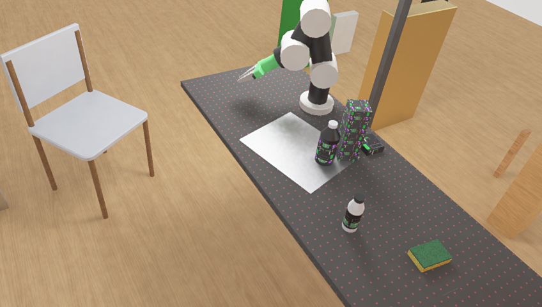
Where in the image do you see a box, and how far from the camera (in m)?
(371, 145), 1.522 m

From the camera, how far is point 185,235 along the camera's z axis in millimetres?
2200

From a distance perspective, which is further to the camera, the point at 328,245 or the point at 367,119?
the point at 367,119

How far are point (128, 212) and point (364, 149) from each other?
140.4 cm

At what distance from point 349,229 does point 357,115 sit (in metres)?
0.370

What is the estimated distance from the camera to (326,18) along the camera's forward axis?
4.628ft

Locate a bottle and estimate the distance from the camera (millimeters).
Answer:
(328, 144), 1383 millimeters

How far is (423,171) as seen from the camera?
2766mm

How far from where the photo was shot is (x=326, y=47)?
1510 mm

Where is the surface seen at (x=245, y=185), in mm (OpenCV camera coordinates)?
(-158, 193, 2516)

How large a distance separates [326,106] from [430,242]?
685 mm

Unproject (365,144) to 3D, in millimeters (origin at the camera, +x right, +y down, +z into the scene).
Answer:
(349, -34, 1523)

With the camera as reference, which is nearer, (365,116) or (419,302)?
(419,302)

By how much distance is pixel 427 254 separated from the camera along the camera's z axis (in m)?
1.179

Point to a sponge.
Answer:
(429, 255)

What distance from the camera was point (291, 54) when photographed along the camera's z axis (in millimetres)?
1486

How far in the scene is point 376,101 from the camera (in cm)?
278.5

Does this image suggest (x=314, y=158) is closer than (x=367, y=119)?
No

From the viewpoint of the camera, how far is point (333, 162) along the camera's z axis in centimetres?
145.7

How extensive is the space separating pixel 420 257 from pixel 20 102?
6.088 feet
